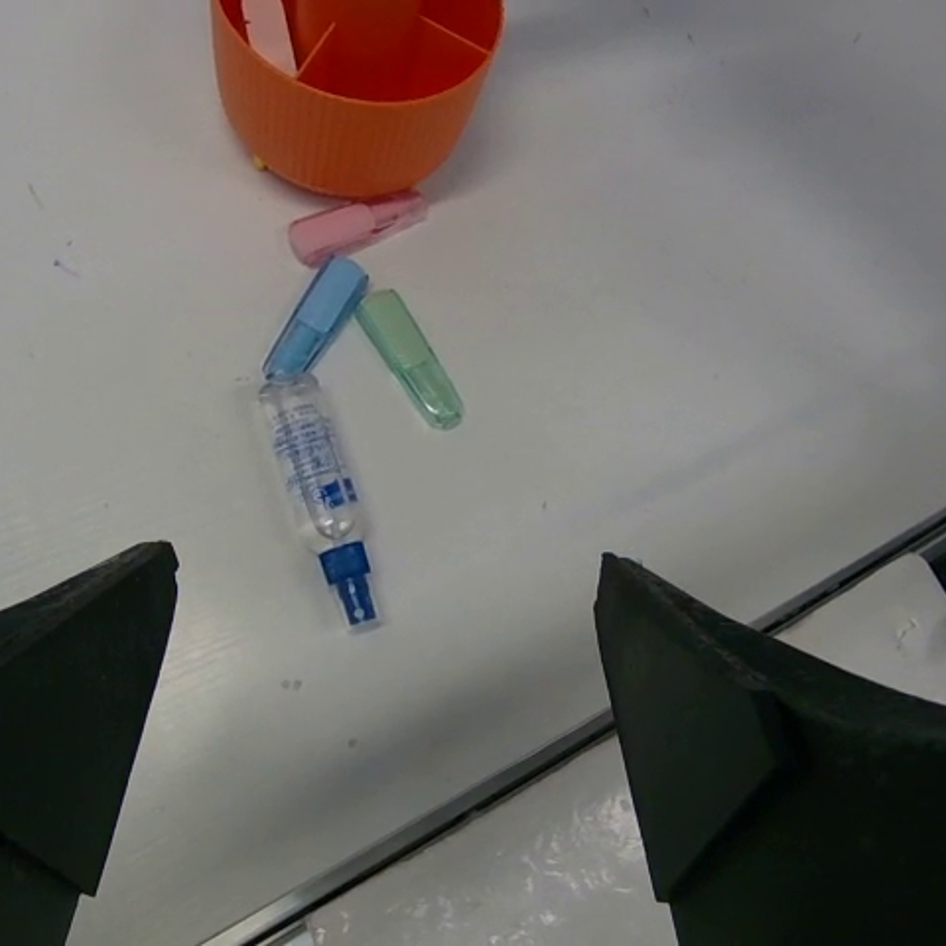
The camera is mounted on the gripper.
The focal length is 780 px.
I need the width of the blue highlighter at <339, 284>. Tell me briefly. Just about 0.025 m.
